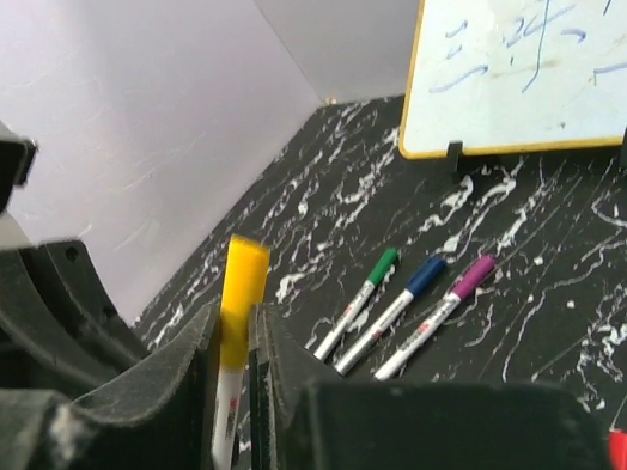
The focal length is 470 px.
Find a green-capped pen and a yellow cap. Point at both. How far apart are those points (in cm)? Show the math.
Green-capped pen: pixel (389, 257), depth ≈ 45.1 cm
Yellow cap: pixel (243, 279), depth ≈ 14.5 cm
Offset in the image plane ≈ 12.8 cm
Depth offset = 45.1 − 14.5 = 30.6 cm
Straight-line distance = √(offset in the image plane² + depth offset²) = √(12.8² + 30.6²) = 33.2 cm
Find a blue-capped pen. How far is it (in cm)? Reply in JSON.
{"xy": [434, 266], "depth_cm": 40.7}
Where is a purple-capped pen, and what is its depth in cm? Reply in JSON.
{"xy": [480, 269], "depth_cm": 37.7}
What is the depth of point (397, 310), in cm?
40.5
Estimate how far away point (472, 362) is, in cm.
33.8
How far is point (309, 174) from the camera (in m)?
0.690
